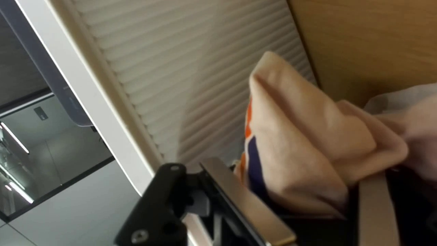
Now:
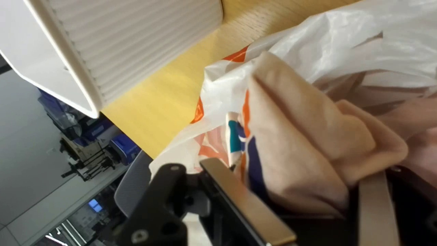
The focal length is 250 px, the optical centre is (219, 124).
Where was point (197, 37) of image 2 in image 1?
hidden
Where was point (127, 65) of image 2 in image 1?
hidden
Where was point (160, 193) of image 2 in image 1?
on the gripper
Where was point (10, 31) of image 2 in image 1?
[134, 149]
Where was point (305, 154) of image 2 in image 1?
moved
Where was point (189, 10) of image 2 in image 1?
hidden
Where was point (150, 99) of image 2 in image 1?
hidden
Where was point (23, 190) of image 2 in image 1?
out of view
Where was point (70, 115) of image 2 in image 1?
hidden
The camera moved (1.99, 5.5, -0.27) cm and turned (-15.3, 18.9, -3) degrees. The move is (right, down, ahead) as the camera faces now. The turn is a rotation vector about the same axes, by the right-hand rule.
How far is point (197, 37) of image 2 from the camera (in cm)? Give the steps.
Same point in image 1: hidden, so can't triangulate
Depth ≈ 25.6 cm
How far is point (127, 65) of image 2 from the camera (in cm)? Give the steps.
Same point in image 1: hidden, so can't triangulate
Depth ≈ 20.4 cm
